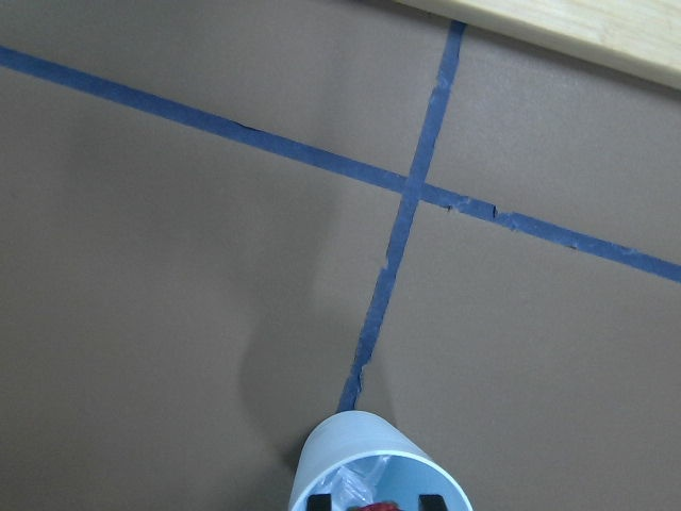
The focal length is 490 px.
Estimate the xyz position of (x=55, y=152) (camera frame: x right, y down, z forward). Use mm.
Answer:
(-148, -55, 256)

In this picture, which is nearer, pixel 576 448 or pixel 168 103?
pixel 168 103

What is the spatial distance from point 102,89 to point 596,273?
29.0 centimetres

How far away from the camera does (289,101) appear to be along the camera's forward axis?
26.8cm

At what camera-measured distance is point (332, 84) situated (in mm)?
270

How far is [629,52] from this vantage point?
0.888 feet

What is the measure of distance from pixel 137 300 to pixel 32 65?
133 mm

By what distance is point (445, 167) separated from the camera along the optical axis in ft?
0.907

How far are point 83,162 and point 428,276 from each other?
19.3 cm

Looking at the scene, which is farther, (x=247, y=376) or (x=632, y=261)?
(x=632, y=261)

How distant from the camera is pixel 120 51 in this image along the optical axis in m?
0.258

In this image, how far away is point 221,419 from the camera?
0.265m

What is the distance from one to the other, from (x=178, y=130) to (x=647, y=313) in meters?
0.285

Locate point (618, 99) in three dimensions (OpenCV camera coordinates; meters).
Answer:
(0.161, -0.092, 0.287)

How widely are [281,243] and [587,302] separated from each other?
0.179m

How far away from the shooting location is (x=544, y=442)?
0.928 feet

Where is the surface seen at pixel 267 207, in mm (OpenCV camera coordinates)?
(-40, -28, 267)

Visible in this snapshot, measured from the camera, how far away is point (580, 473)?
0.285 m

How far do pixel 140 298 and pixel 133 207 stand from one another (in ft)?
0.158

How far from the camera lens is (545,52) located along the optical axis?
0.926ft
